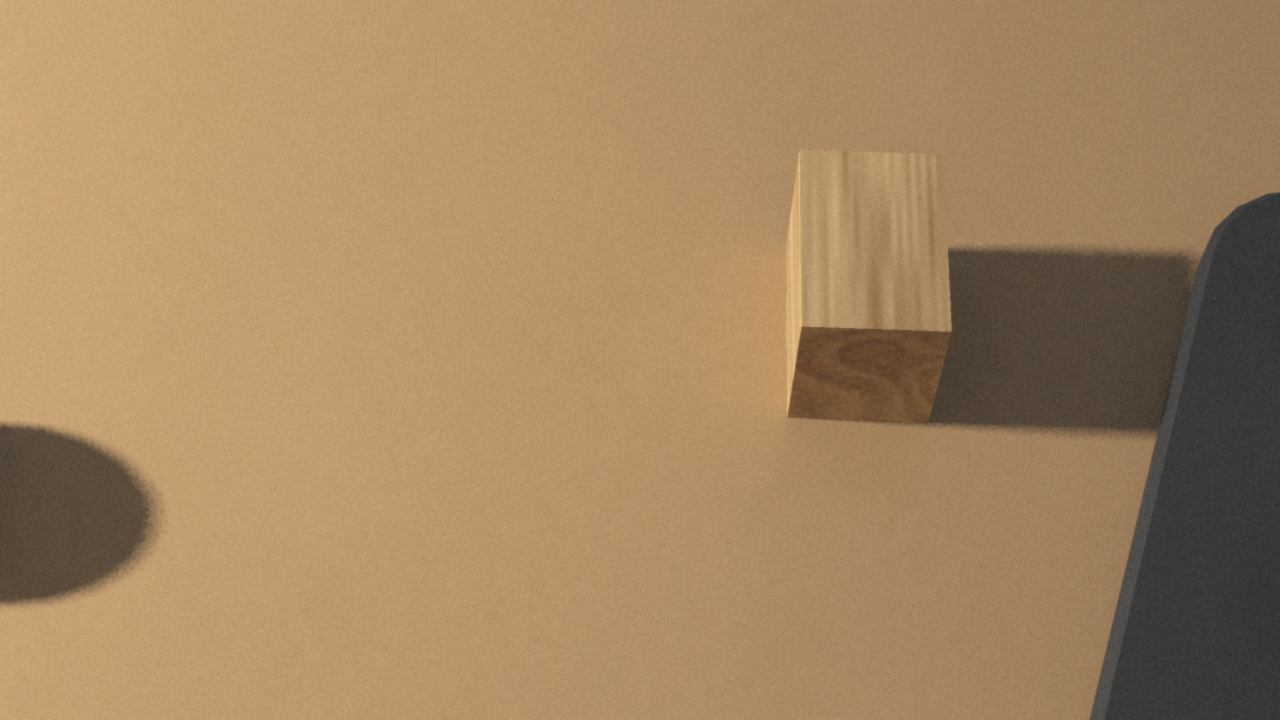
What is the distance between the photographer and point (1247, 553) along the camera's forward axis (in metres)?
0.49

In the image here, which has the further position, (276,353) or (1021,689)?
(276,353)

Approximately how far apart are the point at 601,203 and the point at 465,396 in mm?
57

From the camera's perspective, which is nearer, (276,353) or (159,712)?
(159,712)

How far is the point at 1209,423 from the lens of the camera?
1.672 feet

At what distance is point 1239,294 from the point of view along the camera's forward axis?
0.53 m

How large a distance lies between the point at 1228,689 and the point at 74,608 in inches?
9.02

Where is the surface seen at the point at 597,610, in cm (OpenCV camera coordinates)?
(-0.9, 5.1, 49.5)

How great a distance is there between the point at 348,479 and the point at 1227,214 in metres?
0.20

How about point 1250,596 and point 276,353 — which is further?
point 276,353

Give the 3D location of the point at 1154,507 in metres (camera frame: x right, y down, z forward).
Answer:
(0.105, 0.030, 0.499)

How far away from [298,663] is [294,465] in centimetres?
4.5

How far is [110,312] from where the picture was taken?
0.53 m

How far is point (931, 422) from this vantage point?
1.705ft

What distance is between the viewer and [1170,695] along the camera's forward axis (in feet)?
1.57

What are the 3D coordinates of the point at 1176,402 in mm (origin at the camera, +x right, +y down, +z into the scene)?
(112, 9, 512)

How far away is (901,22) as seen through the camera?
22.62 inches

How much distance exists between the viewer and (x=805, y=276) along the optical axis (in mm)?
494

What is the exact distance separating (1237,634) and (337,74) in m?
0.23

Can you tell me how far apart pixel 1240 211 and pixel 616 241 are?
137mm

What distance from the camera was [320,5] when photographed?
573mm
